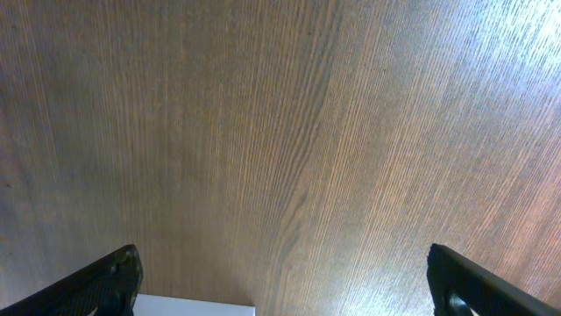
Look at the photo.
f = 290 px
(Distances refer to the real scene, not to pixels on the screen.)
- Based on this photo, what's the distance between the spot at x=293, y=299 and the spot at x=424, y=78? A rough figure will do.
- 286 mm
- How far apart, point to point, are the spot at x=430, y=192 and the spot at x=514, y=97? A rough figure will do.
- 107 mm
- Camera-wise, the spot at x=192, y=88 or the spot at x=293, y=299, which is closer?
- The spot at x=192, y=88
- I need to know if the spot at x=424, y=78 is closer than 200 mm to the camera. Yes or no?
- No
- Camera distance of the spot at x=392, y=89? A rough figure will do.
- 247 mm
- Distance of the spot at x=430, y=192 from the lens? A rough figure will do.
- 279 mm
